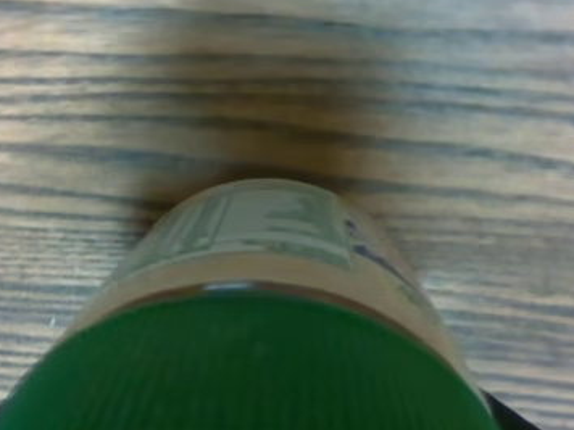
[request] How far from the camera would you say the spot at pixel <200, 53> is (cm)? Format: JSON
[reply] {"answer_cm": 11}
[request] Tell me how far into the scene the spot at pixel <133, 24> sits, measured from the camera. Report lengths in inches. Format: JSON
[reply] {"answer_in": 4}
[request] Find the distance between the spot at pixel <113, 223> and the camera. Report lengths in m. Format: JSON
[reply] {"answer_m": 0.12}
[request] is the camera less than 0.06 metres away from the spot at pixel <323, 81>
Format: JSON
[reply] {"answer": false}
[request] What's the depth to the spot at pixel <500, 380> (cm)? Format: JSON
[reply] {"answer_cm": 13}
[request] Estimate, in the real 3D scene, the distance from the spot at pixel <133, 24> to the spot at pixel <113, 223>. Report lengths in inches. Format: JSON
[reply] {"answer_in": 2}
